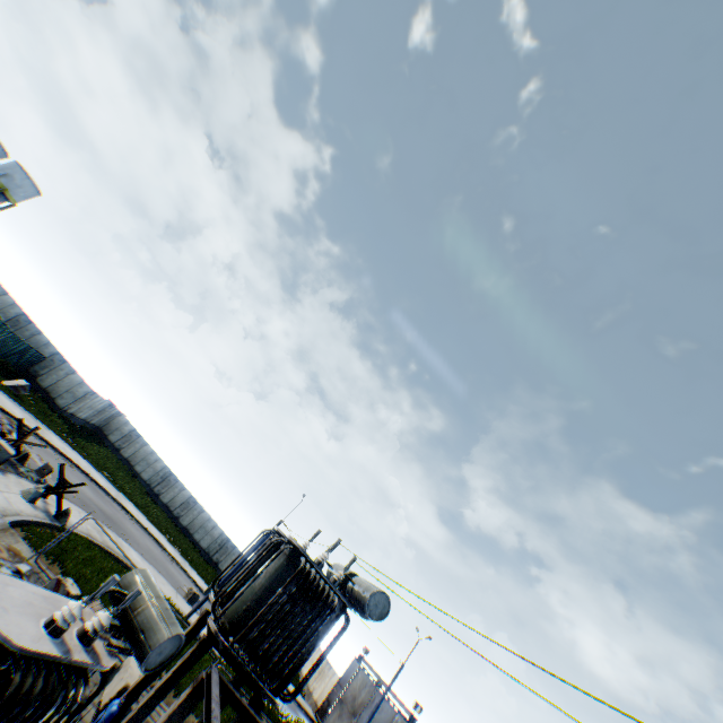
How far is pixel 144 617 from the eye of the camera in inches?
276

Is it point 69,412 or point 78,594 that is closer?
point 78,594

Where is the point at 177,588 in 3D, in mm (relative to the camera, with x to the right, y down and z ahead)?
(-13521, 16682, 26625)

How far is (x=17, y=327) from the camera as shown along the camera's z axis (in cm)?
3375

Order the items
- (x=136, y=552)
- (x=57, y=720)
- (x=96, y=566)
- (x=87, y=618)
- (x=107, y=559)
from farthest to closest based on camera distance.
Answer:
(x=136, y=552), (x=107, y=559), (x=96, y=566), (x=87, y=618), (x=57, y=720)

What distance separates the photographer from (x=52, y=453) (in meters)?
24.6

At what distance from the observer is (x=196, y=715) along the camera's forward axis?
579 inches

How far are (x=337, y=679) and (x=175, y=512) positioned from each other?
25583 millimetres

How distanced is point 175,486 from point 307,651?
4210 cm

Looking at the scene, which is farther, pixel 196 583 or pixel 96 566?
pixel 196 583

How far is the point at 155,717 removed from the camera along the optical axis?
12.4 metres

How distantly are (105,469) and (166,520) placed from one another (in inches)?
361

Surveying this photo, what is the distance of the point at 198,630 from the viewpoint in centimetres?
1130

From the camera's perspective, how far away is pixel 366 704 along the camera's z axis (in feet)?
99.7

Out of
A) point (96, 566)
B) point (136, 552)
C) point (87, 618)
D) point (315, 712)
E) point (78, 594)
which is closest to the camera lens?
point (87, 618)

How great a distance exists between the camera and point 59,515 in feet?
56.6

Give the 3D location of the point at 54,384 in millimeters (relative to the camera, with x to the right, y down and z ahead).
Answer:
(-28396, 2144, 33469)

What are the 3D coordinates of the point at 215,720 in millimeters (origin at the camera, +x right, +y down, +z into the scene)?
(-2495, 6116, 6164)

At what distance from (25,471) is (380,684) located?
1241 inches

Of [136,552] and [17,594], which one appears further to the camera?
[136,552]

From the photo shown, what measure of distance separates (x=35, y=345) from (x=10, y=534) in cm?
2850

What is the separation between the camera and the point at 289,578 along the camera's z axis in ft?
31.9

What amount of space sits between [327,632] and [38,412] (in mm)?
31151
